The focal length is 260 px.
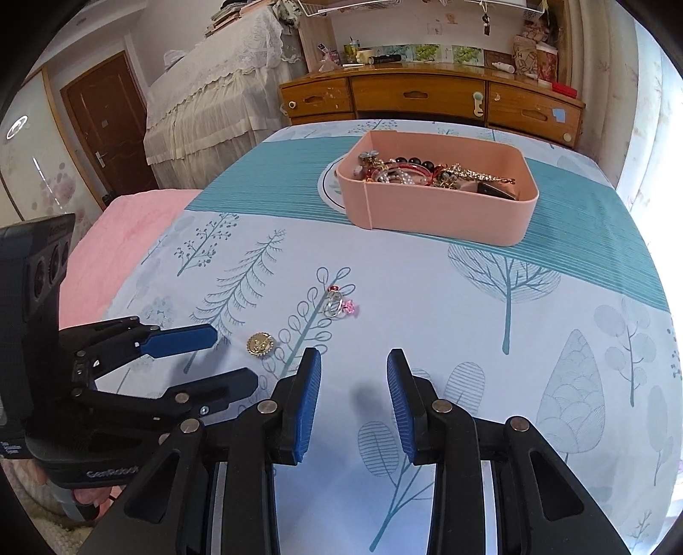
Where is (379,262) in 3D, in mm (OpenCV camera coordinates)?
(20, -24, 202)

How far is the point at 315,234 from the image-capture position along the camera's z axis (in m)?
0.237

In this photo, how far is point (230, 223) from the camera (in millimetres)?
282

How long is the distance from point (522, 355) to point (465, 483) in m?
0.121

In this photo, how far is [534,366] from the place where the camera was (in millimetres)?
130

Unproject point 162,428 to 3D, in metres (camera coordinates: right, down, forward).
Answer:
(-0.075, 0.054, 0.073)

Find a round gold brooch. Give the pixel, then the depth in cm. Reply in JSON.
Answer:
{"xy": [260, 343], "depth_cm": 17.1}

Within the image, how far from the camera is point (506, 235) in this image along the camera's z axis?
18.1cm

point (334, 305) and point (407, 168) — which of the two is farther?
point (407, 168)

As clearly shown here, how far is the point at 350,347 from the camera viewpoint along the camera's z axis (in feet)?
0.535

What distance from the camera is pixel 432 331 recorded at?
6.29 inches

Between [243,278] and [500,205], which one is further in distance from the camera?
[243,278]

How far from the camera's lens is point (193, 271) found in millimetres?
242

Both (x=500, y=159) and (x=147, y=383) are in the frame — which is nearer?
(x=147, y=383)

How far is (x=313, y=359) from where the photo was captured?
10.7cm

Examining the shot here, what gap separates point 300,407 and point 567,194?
352 millimetres

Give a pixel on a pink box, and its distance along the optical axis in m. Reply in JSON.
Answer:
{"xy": [439, 213], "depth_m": 0.190}

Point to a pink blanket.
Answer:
(128,226)

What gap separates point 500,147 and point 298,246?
0.792 feet

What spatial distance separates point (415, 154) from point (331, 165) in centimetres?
11.5
